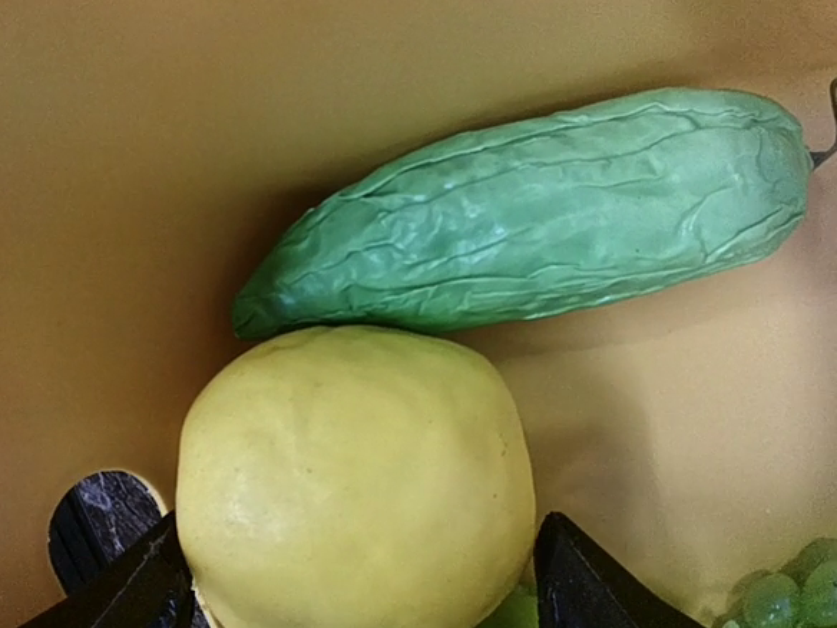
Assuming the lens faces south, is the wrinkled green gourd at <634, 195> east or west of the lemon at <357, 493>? West
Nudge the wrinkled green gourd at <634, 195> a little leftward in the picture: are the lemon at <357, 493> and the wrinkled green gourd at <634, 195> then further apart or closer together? Closer together
